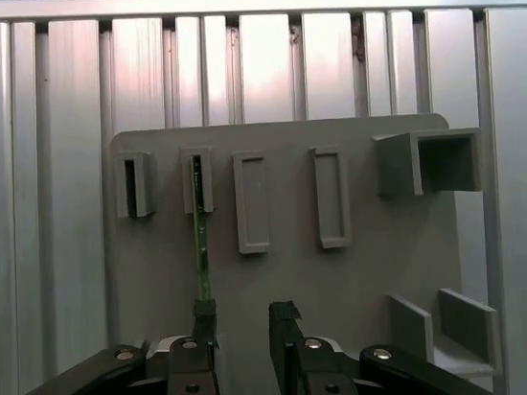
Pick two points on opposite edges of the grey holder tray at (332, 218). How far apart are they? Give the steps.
Actual span ≈ 20.8 cm
Edges: (113, 268), (457, 247)
Span in pixels = √((457 − 113)² + (268 − 247)²) = 345 px
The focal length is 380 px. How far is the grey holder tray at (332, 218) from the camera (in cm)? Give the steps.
Depth = focal length × actual span ÷ span in pixels = 380 × 20.8 ÷ 345 = 22.9 cm
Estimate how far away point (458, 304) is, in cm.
20.9
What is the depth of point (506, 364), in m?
0.233
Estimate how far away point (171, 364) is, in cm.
10.3
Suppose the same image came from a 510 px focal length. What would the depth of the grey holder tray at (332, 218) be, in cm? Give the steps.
Depth = focal length × actual span ÷ span in pixels = 510 × 20.8 ÷ 345 = 30.7 cm
